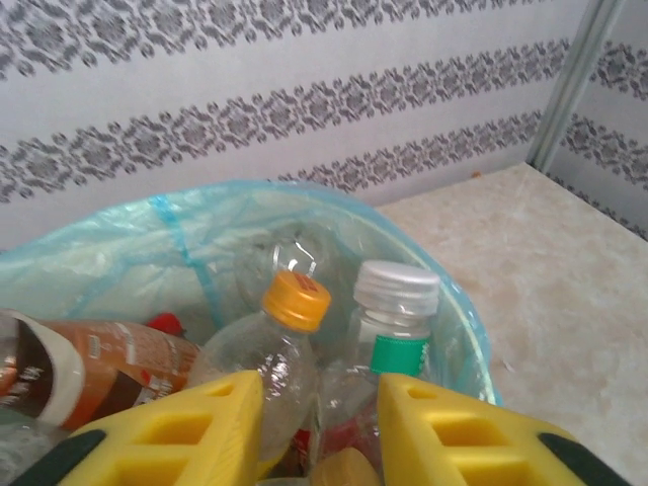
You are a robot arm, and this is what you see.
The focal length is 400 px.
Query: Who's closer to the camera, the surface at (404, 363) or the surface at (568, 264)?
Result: the surface at (404, 363)
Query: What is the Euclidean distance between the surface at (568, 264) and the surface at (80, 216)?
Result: 71.6 cm
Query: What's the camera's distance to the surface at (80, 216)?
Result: 51.8 cm
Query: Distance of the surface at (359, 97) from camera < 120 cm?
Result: yes
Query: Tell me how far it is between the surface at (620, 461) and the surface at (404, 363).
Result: 39.7 cm
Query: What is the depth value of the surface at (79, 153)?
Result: 47.0 cm
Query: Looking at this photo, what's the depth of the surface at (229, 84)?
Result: 49.7 cm
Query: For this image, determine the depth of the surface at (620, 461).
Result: 41.3 cm
